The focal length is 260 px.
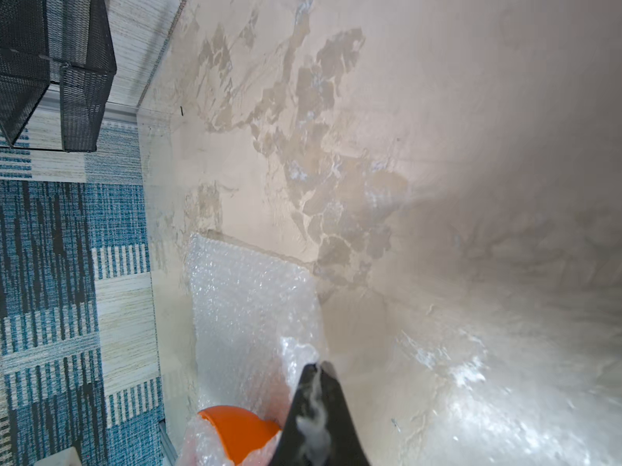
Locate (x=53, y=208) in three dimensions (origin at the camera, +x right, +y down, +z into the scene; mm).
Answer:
(-559, -49, 584)

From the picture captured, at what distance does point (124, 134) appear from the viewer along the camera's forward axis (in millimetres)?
675

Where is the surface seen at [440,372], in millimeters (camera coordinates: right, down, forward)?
(64, 65, 129)

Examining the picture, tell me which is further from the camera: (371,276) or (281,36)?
(281,36)

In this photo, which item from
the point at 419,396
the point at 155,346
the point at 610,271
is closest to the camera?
the point at 610,271

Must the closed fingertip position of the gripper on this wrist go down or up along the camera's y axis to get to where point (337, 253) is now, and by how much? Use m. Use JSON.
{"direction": "up", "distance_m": 0.037}

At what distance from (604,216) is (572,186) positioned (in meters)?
0.01

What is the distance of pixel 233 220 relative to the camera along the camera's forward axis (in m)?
0.28

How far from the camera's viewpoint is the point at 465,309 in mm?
118

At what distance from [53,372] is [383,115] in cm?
80.3

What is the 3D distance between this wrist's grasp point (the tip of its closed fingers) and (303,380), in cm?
1.5

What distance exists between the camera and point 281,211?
21.7 cm

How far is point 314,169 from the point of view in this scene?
0.18 m

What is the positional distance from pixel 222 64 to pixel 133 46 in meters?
0.31

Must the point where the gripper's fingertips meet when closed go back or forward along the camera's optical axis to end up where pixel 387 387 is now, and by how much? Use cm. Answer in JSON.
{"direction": "forward", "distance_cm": 5.8}

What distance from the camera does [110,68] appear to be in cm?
30.3

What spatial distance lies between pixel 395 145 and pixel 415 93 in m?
0.02

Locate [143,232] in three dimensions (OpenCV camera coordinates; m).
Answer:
(-0.434, -0.001, 0.692)

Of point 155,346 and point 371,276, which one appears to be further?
point 155,346

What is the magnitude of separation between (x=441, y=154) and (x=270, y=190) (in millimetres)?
142

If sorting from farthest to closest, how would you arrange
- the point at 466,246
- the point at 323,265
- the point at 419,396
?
the point at 323,265 > the point at 419,396 > the point at 466,246

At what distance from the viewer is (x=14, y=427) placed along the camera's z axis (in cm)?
53.6

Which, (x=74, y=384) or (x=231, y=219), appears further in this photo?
(x=74, y=384)

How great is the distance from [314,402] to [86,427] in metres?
0.82

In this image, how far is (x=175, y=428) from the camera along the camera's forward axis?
0.56 metres

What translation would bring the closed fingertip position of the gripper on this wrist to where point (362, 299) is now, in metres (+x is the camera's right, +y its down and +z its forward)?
(0.029, -0.012, 0.067)

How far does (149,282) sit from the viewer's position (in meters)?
0.70
